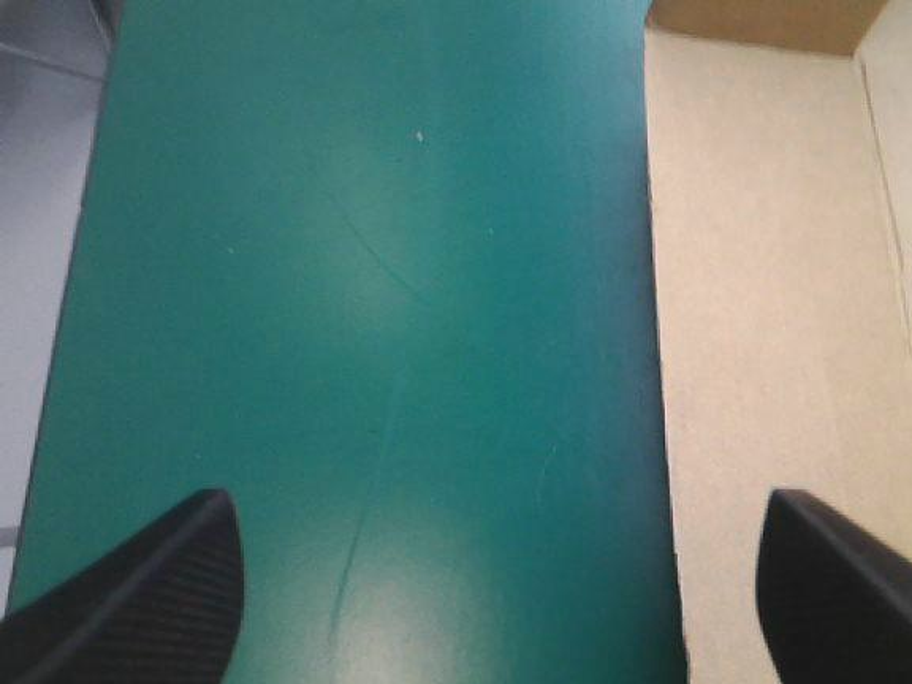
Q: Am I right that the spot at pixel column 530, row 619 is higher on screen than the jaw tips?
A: No.
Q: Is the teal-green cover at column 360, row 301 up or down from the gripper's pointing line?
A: Go down.
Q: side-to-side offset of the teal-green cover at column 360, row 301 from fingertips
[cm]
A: That's 6.4 cm to the left.
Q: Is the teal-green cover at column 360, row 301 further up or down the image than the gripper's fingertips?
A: In the image, the teal-green cover at column 360, row 301 appears further up.
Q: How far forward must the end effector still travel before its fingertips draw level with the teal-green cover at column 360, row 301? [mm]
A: 244 mm more.
